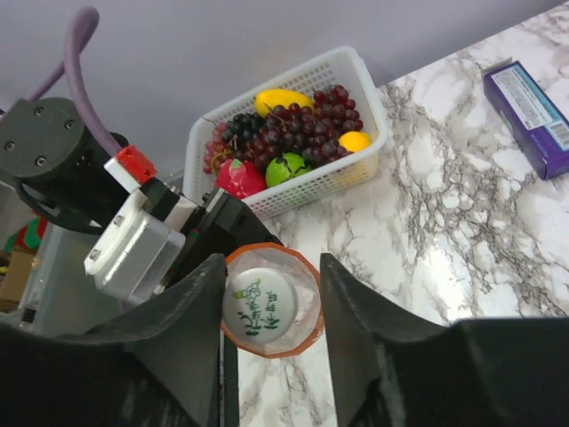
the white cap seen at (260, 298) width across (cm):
2.9
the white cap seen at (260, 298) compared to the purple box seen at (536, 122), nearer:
white cap
